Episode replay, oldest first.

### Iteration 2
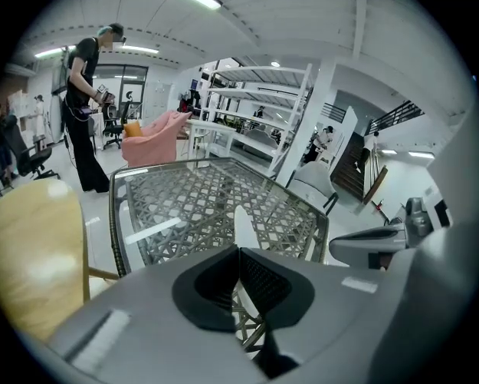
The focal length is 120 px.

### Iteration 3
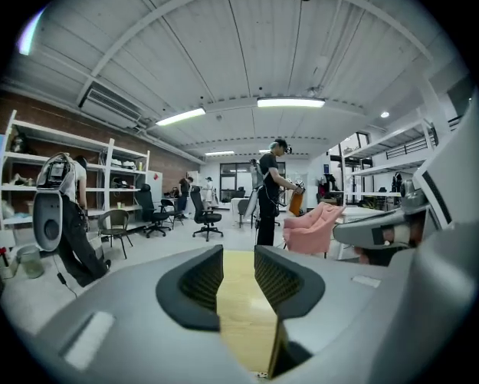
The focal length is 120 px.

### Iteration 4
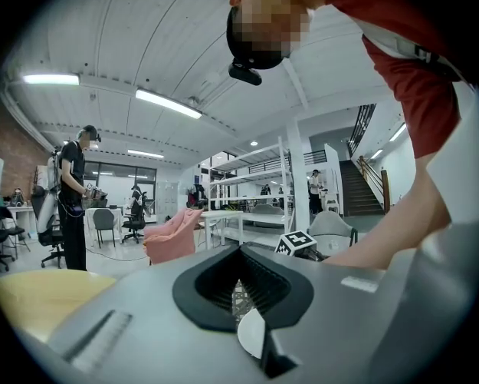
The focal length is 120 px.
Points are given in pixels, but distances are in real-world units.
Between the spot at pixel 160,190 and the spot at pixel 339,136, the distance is 9.82 m.
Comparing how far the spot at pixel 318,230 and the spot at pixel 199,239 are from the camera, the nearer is the spot at pixel 318,230.
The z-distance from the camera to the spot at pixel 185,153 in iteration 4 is 4.05 m.
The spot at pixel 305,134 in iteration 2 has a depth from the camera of 1.70 m.
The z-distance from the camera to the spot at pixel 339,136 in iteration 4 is 5.08 m.
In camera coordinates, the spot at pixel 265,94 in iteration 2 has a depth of 1.46 m.
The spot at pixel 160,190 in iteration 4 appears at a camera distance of 4.57 m.
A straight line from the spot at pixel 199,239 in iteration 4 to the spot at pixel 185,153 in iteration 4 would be 3.18 m long.
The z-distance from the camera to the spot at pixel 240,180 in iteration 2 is 0.51 m.
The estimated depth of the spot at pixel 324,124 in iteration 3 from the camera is 2.56 m.
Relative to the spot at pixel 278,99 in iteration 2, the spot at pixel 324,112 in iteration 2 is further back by 3.16 m.
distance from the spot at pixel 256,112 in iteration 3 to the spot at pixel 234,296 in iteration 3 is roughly 3.12 m
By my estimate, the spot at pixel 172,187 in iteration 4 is 4.95 m from the camera.
